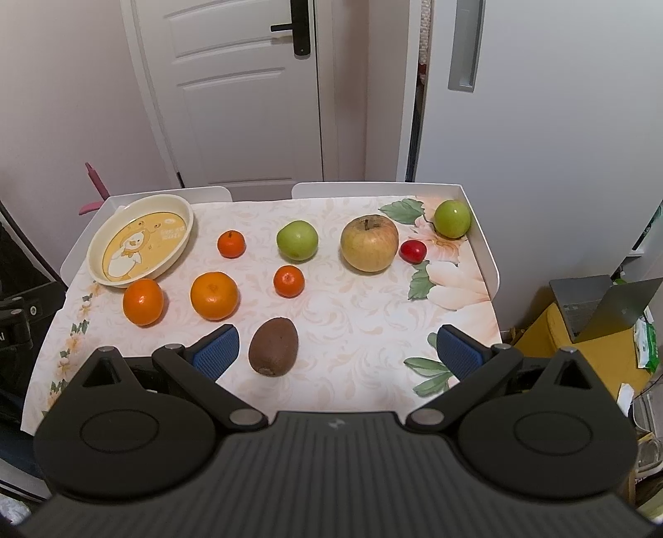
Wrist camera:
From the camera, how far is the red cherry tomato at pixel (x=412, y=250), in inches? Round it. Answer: It's 15 inches away.
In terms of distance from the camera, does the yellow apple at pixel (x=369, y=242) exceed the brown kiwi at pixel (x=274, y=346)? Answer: yes
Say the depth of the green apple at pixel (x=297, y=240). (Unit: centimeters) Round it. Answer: Close to 38 centimeters.
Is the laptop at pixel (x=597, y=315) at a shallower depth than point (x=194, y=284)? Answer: no
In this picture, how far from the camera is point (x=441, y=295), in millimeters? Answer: I'd estimate 368 millimeters.
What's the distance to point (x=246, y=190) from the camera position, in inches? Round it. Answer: It's 61 inches away.
